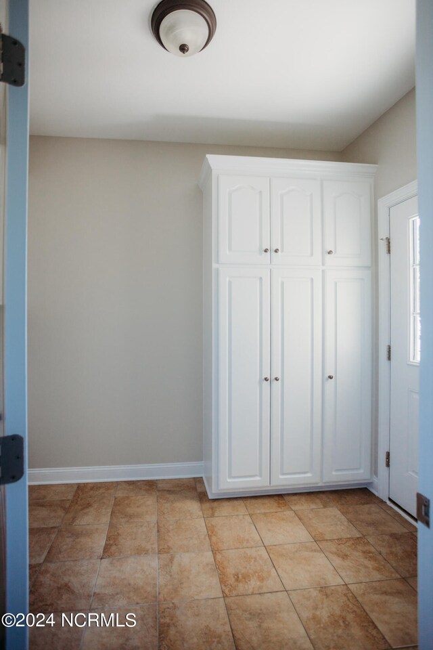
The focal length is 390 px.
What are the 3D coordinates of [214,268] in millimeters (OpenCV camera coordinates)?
(-12, -390, 2705)

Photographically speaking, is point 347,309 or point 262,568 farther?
point 347,309

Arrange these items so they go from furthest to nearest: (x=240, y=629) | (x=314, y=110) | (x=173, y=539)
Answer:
(x=314, y=110) → (x=173, y=539) → (x=240, y=629)

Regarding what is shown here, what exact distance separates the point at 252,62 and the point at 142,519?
2.84 metres

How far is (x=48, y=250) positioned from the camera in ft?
9.98

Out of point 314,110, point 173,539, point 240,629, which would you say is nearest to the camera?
point 240,629

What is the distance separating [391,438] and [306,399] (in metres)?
0.64

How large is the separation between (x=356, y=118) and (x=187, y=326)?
1.99 meters

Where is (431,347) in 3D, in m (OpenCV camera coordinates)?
(0.48, 0.05, 0.88)

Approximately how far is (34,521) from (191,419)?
1.29 meters

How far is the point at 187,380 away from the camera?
126 inches

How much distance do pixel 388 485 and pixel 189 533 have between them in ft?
4.74

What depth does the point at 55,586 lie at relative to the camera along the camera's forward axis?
6.21ft

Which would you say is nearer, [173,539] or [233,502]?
[173,539]

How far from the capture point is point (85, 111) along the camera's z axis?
2693mm

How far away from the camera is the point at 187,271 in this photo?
319 cm

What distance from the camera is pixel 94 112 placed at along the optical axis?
107 inches

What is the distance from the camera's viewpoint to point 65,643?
158 cm

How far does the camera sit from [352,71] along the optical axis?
7.50ft

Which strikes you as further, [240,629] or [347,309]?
[347,309]

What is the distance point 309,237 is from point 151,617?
241 cm

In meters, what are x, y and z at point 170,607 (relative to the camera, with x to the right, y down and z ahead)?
(-0.21, 1.27, 1.76)

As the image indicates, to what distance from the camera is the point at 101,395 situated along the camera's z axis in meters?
3.12
